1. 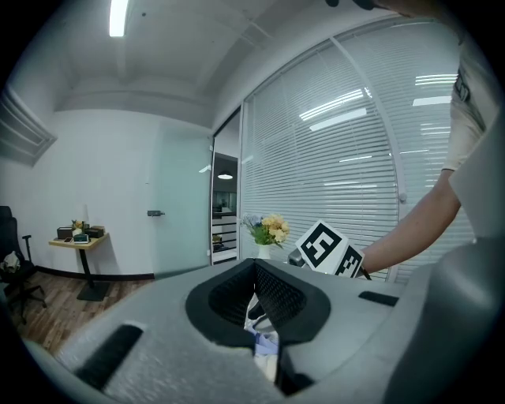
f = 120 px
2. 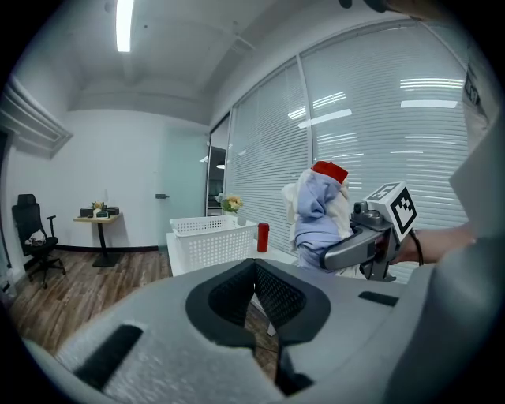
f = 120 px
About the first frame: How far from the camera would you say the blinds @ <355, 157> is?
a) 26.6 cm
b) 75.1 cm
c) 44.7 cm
c
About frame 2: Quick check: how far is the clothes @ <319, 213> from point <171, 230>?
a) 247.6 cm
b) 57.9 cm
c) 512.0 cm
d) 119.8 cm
a
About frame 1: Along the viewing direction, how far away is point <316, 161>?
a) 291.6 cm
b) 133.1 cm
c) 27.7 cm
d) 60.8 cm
d
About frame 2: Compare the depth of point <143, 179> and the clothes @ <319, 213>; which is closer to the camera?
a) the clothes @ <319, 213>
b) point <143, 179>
a
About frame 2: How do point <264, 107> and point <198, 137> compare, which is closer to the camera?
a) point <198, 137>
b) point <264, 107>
b
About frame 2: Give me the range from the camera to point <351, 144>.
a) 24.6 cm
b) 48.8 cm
b
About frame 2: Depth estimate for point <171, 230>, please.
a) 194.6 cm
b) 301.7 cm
a
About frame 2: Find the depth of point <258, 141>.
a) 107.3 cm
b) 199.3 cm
a
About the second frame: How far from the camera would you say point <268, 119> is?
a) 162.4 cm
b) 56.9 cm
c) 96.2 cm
c
